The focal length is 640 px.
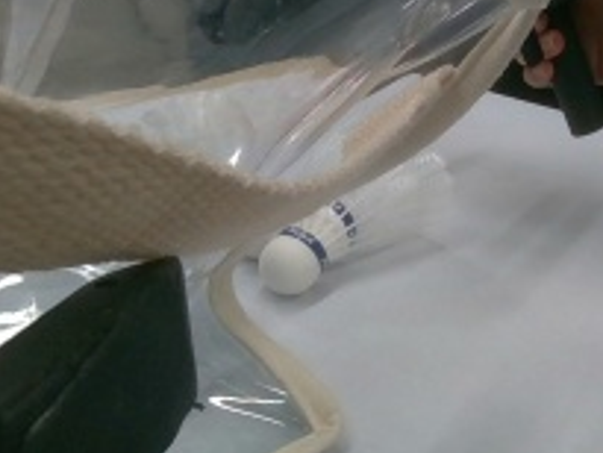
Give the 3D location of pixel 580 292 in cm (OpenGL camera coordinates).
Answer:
(13.6, -3.2, -29.2)

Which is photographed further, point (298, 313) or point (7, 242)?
point (298, 313)

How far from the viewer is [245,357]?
0.242 m

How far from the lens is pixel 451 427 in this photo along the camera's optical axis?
20.9 cm

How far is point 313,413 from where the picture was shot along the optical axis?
211mm

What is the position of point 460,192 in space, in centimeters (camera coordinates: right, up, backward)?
(9.9, 2.1, -38.9)

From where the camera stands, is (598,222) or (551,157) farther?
(551,157)

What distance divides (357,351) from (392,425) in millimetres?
41

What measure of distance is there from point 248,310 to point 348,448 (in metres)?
0.083

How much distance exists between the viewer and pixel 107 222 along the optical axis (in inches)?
2.93

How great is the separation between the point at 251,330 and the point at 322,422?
56 millimetres

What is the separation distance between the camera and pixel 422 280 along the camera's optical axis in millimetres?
293

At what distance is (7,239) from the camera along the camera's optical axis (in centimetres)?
6.9

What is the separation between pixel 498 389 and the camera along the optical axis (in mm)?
227

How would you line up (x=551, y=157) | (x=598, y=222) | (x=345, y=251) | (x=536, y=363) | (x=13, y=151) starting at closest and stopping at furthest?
(x=13, y=151) → (x=536, y=363) → (x=345, y=251) → (x=598, y=222) → (x=551, y=157)

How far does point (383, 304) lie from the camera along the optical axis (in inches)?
10.78

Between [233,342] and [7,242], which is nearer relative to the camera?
[7,242]

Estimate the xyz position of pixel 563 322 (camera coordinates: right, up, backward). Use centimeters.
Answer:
(11.7, -4.3, -26.9)

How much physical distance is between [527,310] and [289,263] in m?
0.108

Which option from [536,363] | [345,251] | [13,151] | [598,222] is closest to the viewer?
[13,151]

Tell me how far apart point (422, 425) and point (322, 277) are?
0.096m

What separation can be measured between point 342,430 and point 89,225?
0.152m

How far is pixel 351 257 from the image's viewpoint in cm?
30.7
